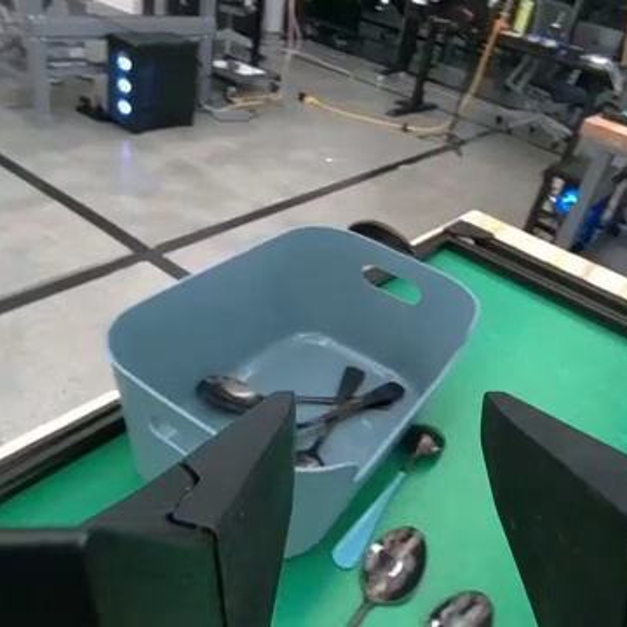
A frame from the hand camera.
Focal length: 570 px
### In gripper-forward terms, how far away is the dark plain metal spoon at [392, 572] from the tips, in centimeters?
Around 19.3 centimeters forward.

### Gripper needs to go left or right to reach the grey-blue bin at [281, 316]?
Should be left.

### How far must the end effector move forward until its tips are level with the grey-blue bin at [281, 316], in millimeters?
Roughly 412 millimeters ahead of the tips.

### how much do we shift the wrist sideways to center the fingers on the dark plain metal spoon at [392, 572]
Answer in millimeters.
About 25 millimeters to the right.

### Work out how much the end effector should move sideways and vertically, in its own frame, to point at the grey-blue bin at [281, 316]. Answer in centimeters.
You'd move 6.6 centimeters to the left and 12.7 centimeters down.

